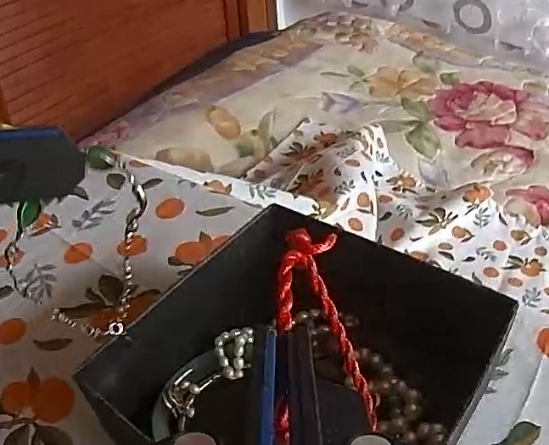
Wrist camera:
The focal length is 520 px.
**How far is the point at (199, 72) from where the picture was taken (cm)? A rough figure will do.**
117 centimeters, roughly.

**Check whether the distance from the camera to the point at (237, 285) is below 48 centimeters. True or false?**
true

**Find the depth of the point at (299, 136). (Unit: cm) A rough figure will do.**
I'd say 94 centimeters.

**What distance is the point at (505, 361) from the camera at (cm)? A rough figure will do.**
Roughly 23 centimeters from the viewpoint.

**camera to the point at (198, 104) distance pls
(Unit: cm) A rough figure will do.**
The depth is 93 centimeters.

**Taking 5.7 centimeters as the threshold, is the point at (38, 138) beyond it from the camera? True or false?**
true

